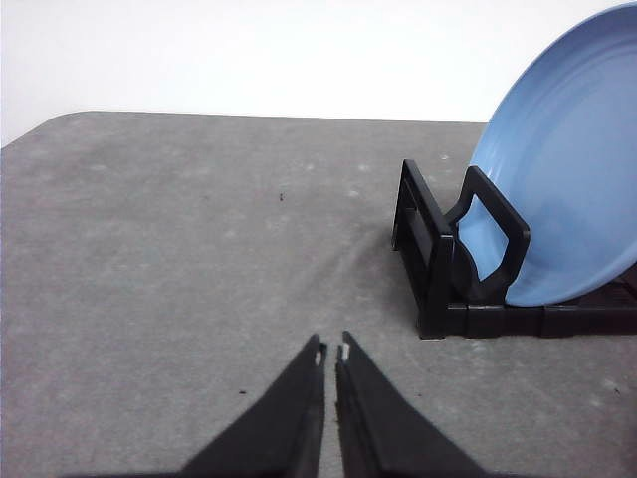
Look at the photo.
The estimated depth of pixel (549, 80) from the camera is 35.0 centimetres.
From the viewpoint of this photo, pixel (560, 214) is 31.3 centimetres away.
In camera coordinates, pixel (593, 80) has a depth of 31.7 centimetres.
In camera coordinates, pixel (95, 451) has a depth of 22.3 centimetres.
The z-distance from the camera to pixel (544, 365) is 28.4 centimetres.
